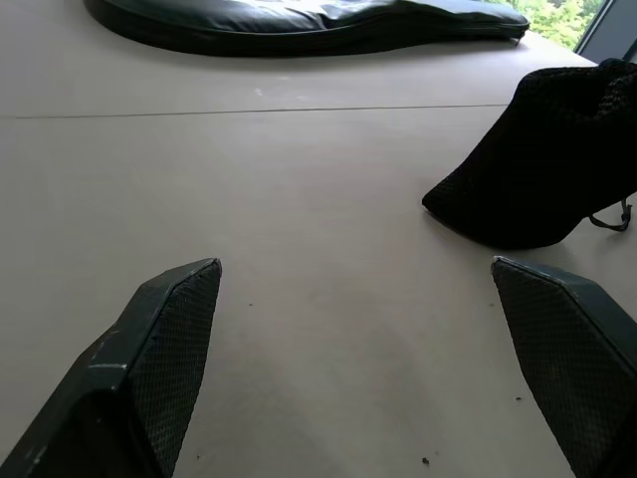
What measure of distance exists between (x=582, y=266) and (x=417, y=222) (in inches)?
3.91

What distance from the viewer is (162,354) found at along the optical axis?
0.067 meters

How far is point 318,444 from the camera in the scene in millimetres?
117

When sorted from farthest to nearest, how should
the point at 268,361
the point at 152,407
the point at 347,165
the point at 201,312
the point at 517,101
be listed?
the point at 347,165, the point at 517,101, the point at 268,361, the point at 201,312, the point at 152,407

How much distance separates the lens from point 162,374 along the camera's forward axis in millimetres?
66

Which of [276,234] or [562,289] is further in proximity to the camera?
[276,234]

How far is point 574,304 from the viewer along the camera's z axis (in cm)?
7.0

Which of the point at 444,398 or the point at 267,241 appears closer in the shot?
the point at 444,398

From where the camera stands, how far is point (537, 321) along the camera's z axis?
8.2 cm

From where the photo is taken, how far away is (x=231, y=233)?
0.176 meters

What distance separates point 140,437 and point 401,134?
0.273 m

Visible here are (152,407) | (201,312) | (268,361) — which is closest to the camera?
(152,407)

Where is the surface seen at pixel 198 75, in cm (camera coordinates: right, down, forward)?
(-8.9, -12.2, 29.0)

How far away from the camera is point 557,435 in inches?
2.89

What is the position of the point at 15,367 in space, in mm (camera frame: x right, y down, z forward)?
(-87, 37, 111)

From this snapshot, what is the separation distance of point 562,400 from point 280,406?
0.260ft

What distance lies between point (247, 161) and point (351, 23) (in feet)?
0.845

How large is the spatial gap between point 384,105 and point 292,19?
12.1 cm

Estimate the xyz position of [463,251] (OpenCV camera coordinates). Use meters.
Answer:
(0.076, 0.006, 0.207)

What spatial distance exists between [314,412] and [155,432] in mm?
70

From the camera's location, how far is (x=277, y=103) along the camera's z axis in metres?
0.286

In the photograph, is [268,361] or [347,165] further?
[347,165]

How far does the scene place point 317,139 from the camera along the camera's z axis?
25.8 centimetres
